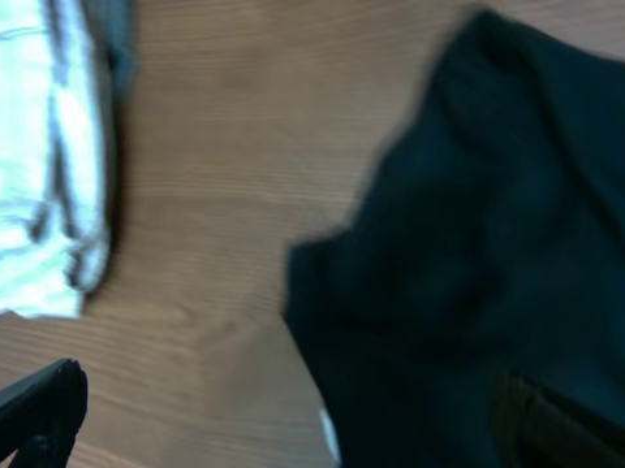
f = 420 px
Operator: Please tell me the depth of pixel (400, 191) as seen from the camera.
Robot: around 28.0 centimetres
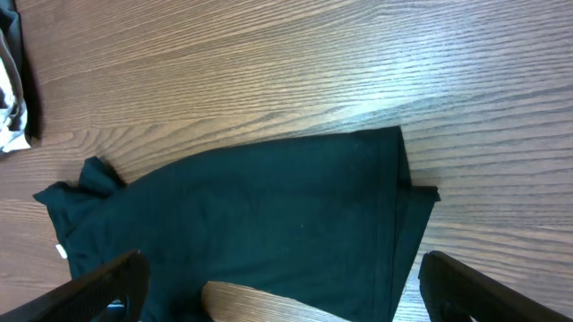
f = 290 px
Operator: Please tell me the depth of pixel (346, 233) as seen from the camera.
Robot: around 31.4 centimetres
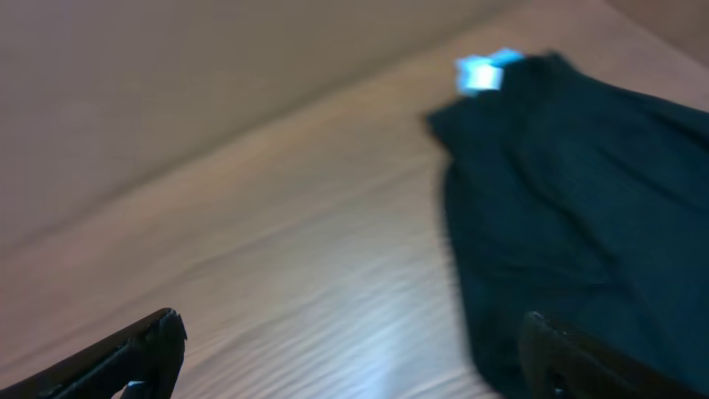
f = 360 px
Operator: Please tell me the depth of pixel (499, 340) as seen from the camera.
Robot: around 31.5 centimetres
